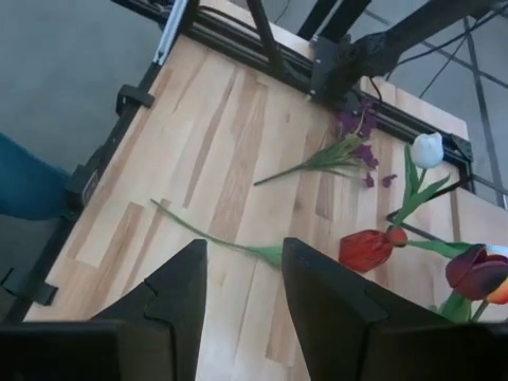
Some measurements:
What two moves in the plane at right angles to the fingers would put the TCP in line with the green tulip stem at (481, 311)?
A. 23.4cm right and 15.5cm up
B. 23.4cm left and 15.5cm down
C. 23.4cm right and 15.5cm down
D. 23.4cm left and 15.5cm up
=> C
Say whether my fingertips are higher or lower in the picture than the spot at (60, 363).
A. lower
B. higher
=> B
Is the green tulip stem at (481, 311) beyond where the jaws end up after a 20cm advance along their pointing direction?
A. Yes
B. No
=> B
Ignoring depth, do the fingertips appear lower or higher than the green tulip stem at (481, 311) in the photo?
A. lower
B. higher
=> B
